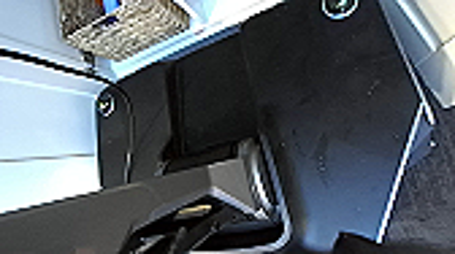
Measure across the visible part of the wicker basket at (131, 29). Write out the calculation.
Physical size ~ 34.7 cm
Opposite edges: (63, 29), (185, 29)
Apparent size = 185 - 63 = 122 px
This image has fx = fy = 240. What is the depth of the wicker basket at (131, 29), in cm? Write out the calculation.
Distance = focal length * physical size / apparent size = 240 * 34.7 / 122 = 68.3 cm
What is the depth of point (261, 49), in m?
0.442
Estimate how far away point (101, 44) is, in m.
0.691
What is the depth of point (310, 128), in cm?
38.3
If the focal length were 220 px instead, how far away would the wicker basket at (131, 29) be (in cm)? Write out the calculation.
Distance = focal length * physical size / apparent size = 220 * 34.7 / 122 = 62.6 cm
